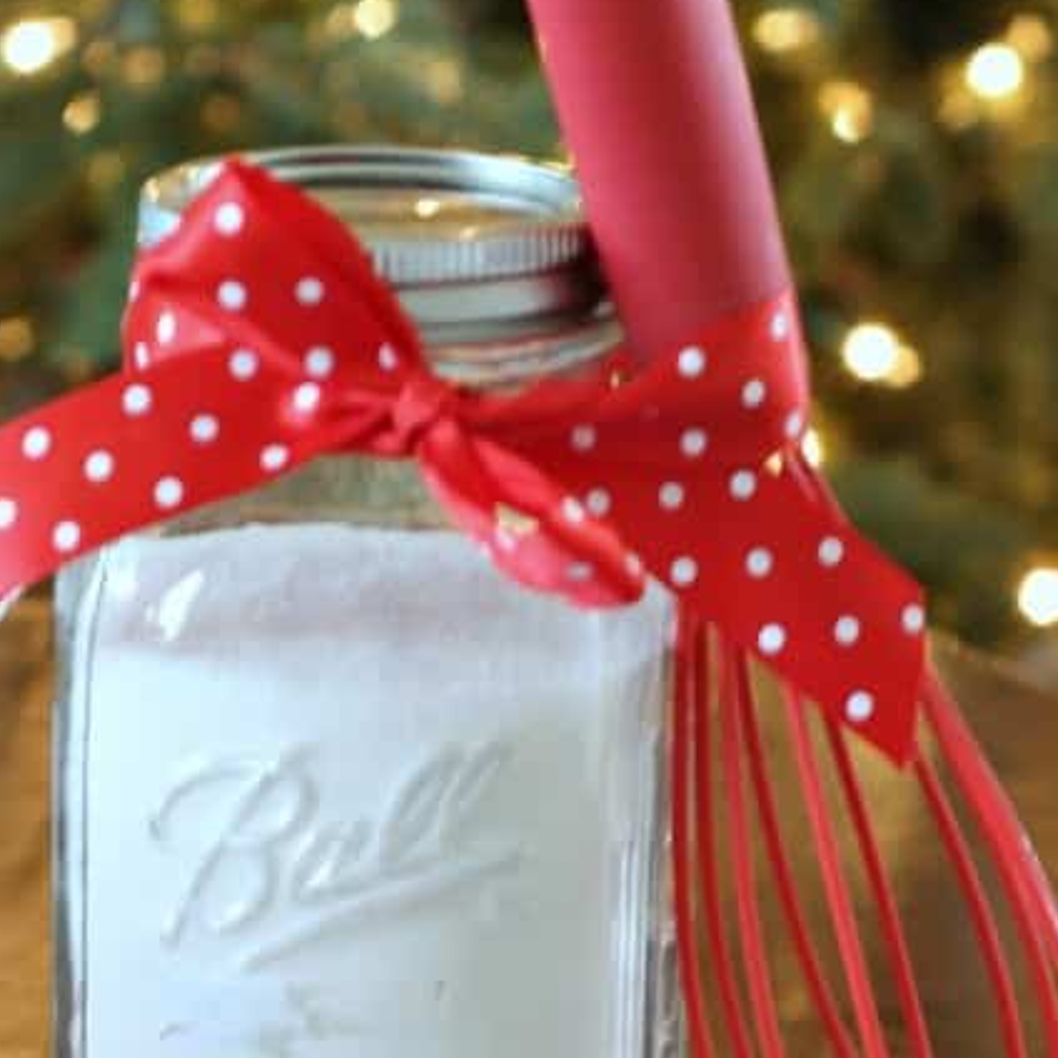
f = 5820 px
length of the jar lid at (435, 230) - 6.4 cm
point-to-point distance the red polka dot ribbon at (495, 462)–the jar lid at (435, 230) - 3.8 cm
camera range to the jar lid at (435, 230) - 82.9 cm
